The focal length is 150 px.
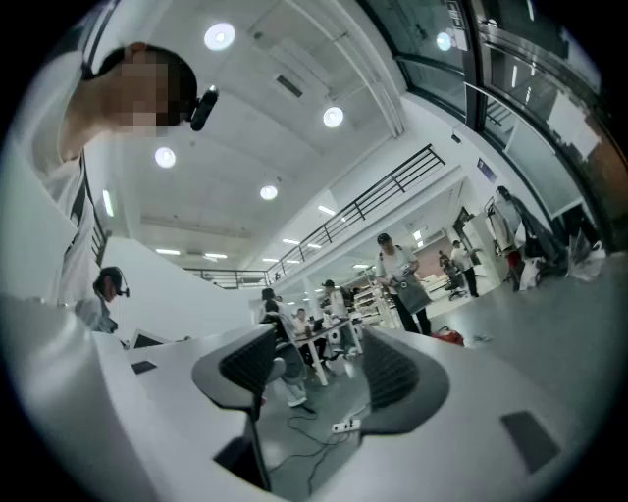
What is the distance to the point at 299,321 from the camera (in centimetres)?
294.8

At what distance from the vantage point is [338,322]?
2.637 metres

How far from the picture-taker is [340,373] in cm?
184.0

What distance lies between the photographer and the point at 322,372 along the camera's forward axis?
68.74 inches
